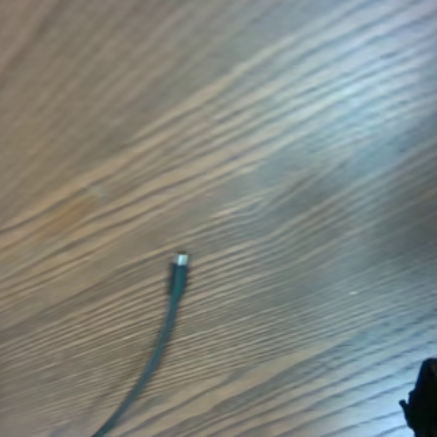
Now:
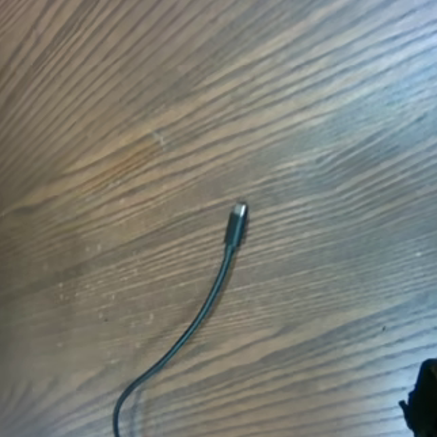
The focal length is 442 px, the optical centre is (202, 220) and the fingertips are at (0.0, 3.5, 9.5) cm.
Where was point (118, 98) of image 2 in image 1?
[51, 153]
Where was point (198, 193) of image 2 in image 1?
[138, 244]
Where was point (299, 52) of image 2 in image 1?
[225, 104]
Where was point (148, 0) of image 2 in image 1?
[76, 59]
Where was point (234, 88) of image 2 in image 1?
[166, 140]
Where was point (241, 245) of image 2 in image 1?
[184, 294]
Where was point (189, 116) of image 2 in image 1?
[123, 168]
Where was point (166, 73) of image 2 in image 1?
[98, 128]
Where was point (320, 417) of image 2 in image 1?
out of view
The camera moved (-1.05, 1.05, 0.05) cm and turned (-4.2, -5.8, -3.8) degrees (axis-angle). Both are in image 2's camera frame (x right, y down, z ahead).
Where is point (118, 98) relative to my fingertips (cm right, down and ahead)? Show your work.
In image 1: (51, 153)
Lens distortion: small
With the camera's turn undone = (51, 153) rotated by (4.2, 5.8, 3.8) degrees = (103, 113)
Shift in x = 103 - 118 = -15 px
Pixels from centre = 103 - 202 = -99 px
Depth = (focal length * move right - pixels from centre * move ahead) / shift = (442 * (-1.05) - (-99) * 0.05) / (-15) = (-464.1 - (-4.95)) / (-15) = -459.15 / (-15) = 30.6 cm
Right of the camera = (x - centre x) * depth / focal length = (118 - 202) * 30.6 / 442 = -5.8 cm
Down from the camera = (y - centre y) * depth / focal length = (98 - 220) * 30.6 / 442 = -8.4 cm
Offset = (right, down, depth) - fingertips = (-5.8, -8.4, 30.6) - (0.0, 3.5, 9.5) = (-5.8, -11.9, 21.1) cm
Between the fingers? no
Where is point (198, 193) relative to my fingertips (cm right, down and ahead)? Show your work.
In image 1: (138, 244)
Lens distortion: small
With the camera's turn undone = (138, 244) rotated by (4.2, 5.8, 3.8) degrees = (183, 209)
Shift in y = 209 - 193 = 16 px
Pixels from centre = 209 - 220 = -11 px
Depth = (focal length * move down - pixels from centre * move ahead) / shift = (442 * 1.05 - (-11) * 0.05) / 16 = (464.1 - (-0.55)) / 16 = 464.65 / 16 = 29.0 cm
Right of the camera = (x - centre x) * depth / focal length = (198 - 202) * 29.0 / 442 = -0.3 cm
Down from the camera = (y - centre y) * depth / focal length = (193 - 220) * 29.0 / 442 = -1.8 cm
Offset = (right, down, depth) - fingertips = (-0.3, -1.8, 29.0) - (0.0, 3.5, 9.5) = (-0.3, -5.3, 19.5) cm
Between the fingers? no
